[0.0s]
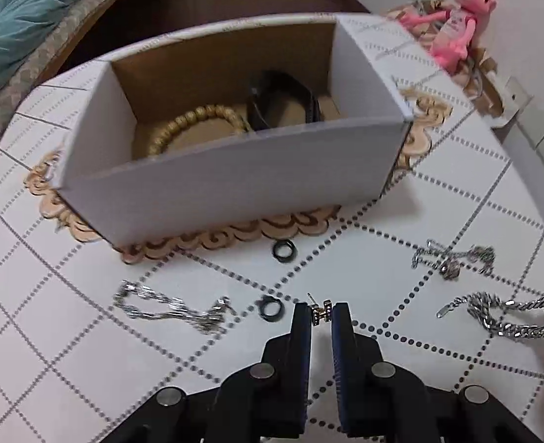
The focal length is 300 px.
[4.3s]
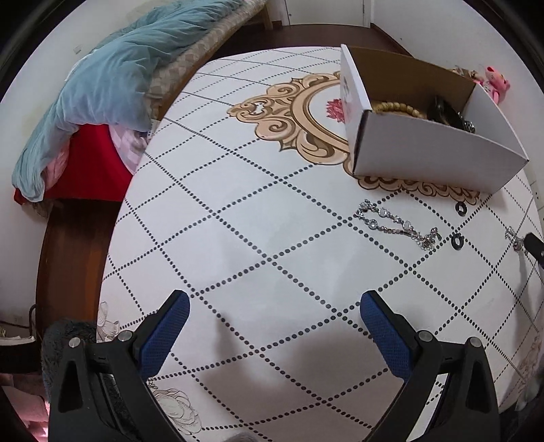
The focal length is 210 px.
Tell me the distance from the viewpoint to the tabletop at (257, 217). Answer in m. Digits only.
0.164
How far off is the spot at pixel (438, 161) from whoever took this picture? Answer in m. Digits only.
0.117
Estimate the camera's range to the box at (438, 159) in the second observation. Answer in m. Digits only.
0.115
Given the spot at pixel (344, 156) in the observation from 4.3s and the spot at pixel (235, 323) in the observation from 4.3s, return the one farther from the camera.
spot at pixel (344, 156) in the observation from 4.3s
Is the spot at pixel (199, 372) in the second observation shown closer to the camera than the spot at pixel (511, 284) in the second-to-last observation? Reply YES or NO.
YES
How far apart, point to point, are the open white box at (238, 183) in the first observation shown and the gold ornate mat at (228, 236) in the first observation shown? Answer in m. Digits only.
0.044
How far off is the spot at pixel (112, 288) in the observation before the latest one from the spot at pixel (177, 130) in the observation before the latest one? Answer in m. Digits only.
0.126
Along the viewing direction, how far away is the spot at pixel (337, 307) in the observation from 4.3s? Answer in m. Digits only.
0.131
